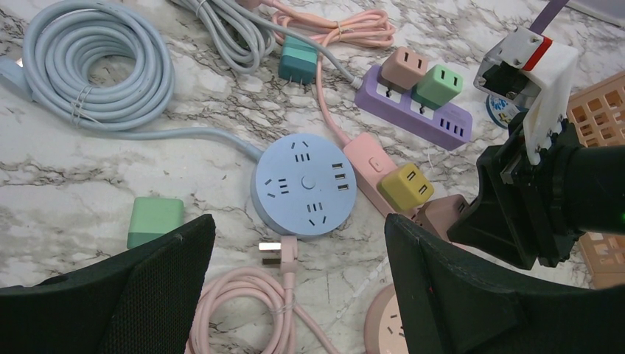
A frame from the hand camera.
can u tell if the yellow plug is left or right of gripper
Right.
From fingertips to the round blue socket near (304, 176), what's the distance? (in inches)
7.0 in.
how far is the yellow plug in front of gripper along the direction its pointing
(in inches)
4.5 in.
